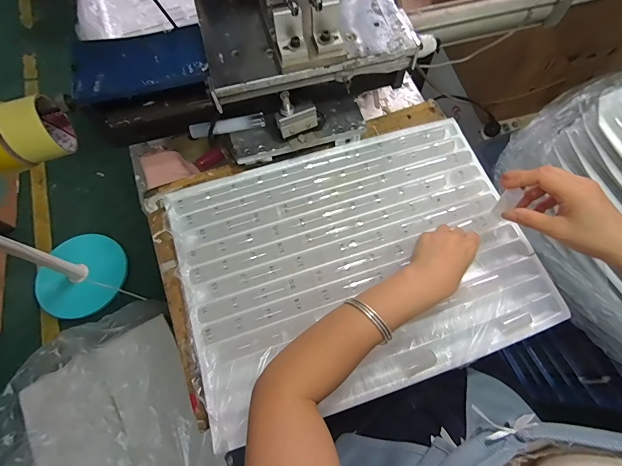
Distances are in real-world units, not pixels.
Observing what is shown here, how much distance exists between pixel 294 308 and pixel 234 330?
0.077m

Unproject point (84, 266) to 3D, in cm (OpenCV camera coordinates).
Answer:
(-71.7, 10.8, 109.9)

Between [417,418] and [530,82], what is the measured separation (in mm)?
854

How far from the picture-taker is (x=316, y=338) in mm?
315

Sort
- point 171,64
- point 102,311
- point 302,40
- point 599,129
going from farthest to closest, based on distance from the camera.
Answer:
1. point 102,311
2. point 599,129
3. point 171,64
4. point 302,40

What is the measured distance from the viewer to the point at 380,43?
16.17 inches

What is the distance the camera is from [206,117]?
48.4 cm

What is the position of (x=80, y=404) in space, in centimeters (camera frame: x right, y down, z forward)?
(-46.4, 34.7, 69.0)

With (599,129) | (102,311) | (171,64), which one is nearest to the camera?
(171,64)

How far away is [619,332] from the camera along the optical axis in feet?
1.716

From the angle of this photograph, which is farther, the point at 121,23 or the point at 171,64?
the point at 121,23

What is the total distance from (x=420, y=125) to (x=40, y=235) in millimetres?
1272

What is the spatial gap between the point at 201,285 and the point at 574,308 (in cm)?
64.0

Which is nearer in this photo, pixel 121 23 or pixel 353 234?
pixel 353 234

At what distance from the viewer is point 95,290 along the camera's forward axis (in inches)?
45.06

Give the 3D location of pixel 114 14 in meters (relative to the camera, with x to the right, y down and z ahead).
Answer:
(-0.631, -0.707, 1.133)

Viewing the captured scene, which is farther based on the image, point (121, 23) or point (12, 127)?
point (121, 23)

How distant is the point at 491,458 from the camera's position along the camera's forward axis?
21.9 cm

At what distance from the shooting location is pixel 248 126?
0.498 m

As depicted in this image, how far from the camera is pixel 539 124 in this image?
1.966 feet

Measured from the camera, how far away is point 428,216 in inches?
18.24

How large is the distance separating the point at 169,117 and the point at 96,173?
101.6cm

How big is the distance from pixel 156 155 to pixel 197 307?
29.7cm
